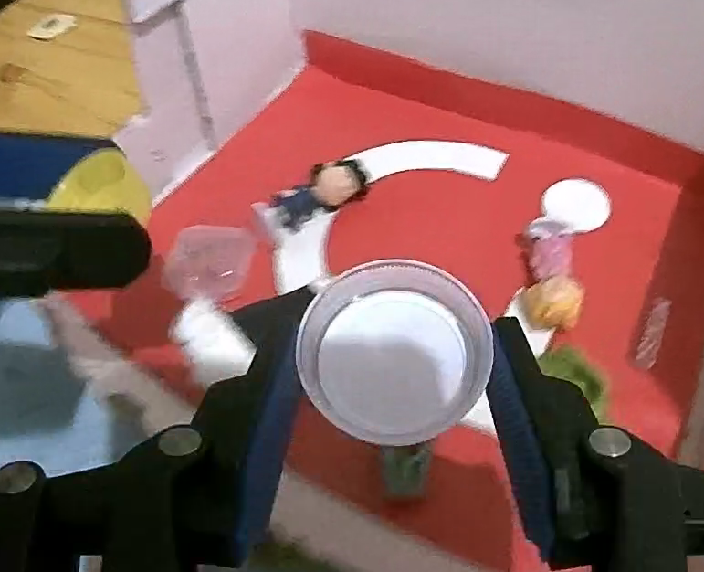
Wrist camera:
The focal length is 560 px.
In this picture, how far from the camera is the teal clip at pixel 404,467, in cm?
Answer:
approximately 16.6 centimetres
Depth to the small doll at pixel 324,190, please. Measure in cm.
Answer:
approximately 24.0 centimetres
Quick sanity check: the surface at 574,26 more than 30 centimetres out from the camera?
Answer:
nope
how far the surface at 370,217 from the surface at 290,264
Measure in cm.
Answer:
approximately 4.1 centimetres
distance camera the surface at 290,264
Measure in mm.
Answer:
approximately 235 millimetres
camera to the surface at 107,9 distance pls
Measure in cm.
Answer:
approximately 41.8 centimetres
